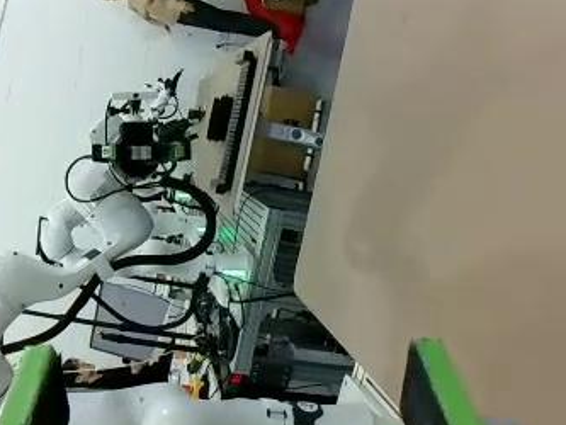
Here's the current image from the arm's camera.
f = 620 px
Seen from the camera, of the spot at pixel (376, 422) and the spot at pixel (46, 407) the further one is the spot at pixel (376, 422).
The picture puts the spot at pixel (16, 196) at a depth of 191.0 inches.
The real-world distance between the spot at pixel (451, 417) and the spot at pixel (315, 247) is approximately 38.6 inches.
Between the spot at pixel (303, 62) and the spot at pixel (376, 422), the distance is 164.3 inches.
